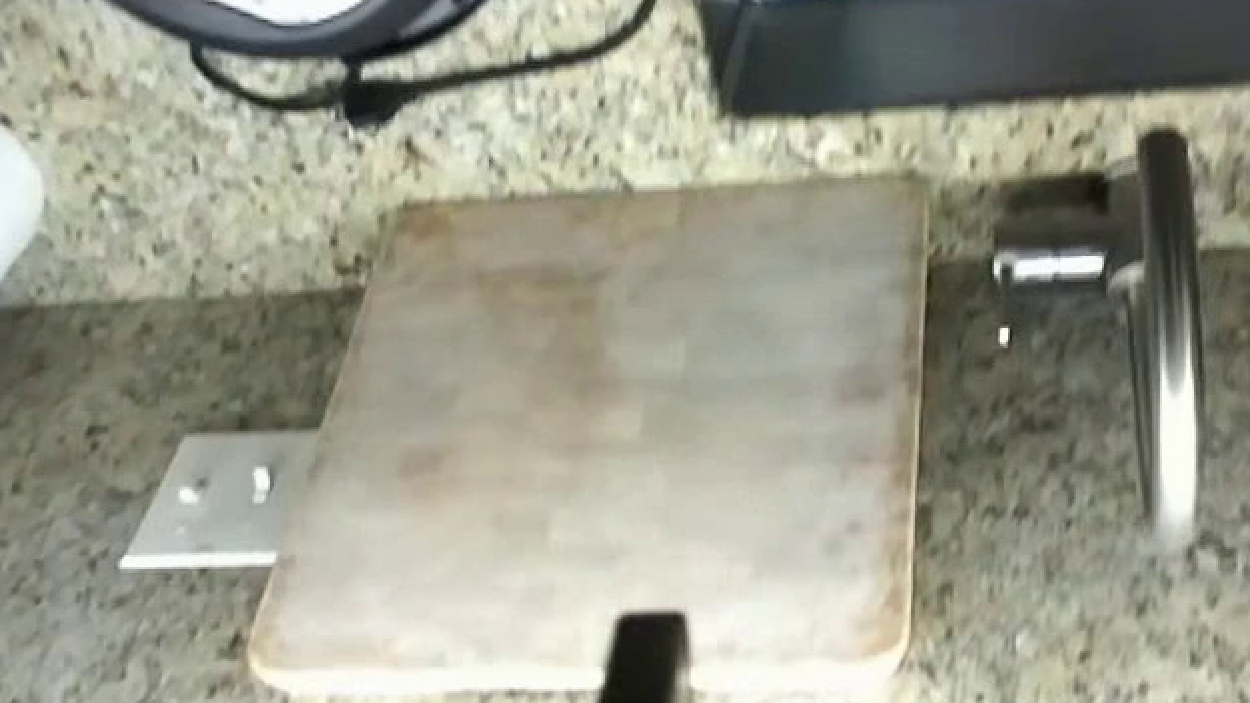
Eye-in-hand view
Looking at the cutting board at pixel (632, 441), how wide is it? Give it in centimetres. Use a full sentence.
The real-world width of the cutting board at pixel (632, 441) is close to 38.3 centimetres.
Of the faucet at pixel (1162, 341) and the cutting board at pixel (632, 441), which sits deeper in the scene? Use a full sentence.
Of the faucet at pixel (1162, 341) and the cutting board at pixel (632, 441), the one sitting further away is the cutting board.
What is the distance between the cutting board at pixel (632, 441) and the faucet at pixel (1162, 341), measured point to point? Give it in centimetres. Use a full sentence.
The estimated distance from the faucet at pixel (1162, 341) to the cutting board at pixel (632, 441) is 36.2 centimetres.
